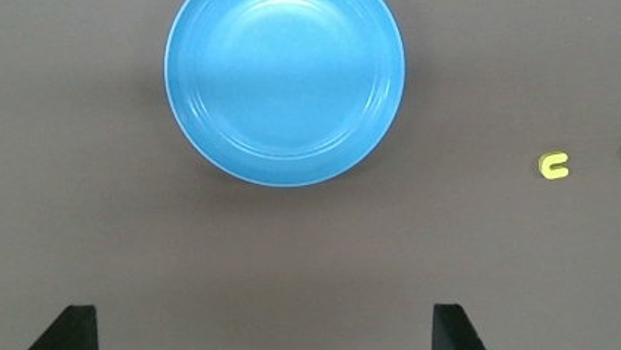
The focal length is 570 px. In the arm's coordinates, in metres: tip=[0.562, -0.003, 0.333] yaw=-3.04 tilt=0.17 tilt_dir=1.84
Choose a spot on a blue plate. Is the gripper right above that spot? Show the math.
Blue plate: at (287, 62)
Going straight down, the gripper lands at: (278, 76)
Error right in the image: about 0.008 m
Error up in the image: about 0.012 m
Image right, in the arm's axes = (cos(yaw), sin(yaw)) = (cos(-3.04), sin(-3.04)) = (-0.995, -0.101)
Image up, in the arm's axes = (-sin(yaw), cos(yaw)) = (0.101, -0.995)
Move = error right * image right + error up * image up = 0.008 * (-0.995, -0.101) + 0.012 * (0.101, -0.995) = (-0.007, -0.013) m
Target = tip + move = (0.562, -0.003) + (-0.007, -0.013) = (0.555, -0.016) m
Length of the move = sqrt((-0.007)^2 + (-0.013)^2) = 0.015 m
Lined up (within 0.02 m)? 0.015 < 0.02, so yes
